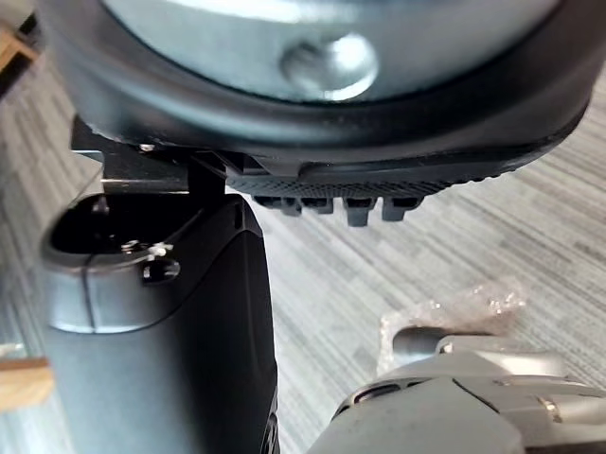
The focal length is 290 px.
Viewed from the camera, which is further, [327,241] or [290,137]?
[327,241]

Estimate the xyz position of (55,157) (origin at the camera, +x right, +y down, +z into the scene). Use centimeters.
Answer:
(-93.2, -27.1, 104.6)

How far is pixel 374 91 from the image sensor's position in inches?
1.81

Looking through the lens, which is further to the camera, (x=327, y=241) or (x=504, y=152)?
(x=327, y=241)

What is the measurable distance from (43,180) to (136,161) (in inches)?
54.82

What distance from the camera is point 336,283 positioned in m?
0.653

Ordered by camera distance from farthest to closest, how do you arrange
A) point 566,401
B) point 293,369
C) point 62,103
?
point 62,103 > point 293,369 > point 566,401

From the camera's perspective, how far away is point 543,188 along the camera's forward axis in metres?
0.524

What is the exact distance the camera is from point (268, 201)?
10.2 cm

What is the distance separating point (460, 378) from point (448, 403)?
1.24 inches

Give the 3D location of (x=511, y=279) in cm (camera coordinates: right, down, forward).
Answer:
(37.8, 9.1, 53.4)

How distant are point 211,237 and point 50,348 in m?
0.032

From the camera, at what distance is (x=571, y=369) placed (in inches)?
19.21

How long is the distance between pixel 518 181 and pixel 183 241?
2.127ft

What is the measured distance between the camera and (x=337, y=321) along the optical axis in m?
0.645

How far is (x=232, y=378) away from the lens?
0.069 metres

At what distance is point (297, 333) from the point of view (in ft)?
2.218

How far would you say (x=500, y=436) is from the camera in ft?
0.226

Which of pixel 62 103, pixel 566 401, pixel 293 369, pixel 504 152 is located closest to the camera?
pixel 504 152

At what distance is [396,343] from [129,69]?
0.634m

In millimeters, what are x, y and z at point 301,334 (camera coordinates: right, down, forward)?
(-17, 243, 673)

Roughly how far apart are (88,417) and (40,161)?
1.447 meters

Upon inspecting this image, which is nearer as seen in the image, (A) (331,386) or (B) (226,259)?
(B) (226,259)
